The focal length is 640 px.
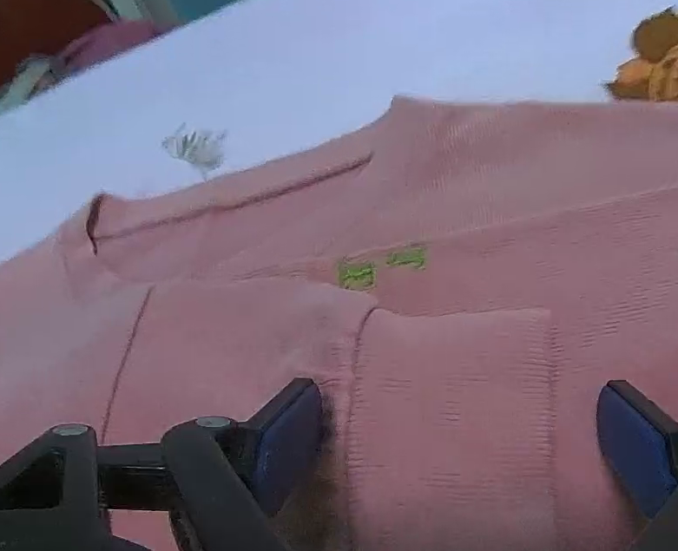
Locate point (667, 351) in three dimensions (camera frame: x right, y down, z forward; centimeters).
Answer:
(8.2, 2.0, 14.7)

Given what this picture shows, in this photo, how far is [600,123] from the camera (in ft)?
0.684

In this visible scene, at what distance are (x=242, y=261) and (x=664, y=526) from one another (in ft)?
0.638

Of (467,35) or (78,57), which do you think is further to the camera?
(78,57)

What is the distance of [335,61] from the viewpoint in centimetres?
31.4

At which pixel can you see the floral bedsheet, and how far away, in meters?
(461, 2), 0.301 meters

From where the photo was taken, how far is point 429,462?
0.474ft

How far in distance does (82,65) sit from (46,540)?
1.432 meters

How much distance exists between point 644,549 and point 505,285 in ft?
0.416

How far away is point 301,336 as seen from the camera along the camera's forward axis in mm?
168

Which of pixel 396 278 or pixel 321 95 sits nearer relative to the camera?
pixel 396 278

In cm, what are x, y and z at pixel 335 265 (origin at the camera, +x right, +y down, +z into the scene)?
(-0.1, -0.3, 21.5)

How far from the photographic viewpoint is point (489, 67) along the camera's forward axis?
0.258 m

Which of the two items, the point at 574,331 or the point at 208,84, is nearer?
the point at 574,331

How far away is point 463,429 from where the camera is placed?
5.99 inches

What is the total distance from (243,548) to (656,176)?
6.75 inches

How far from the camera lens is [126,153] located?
0.353 meters

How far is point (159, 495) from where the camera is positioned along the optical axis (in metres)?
0.089
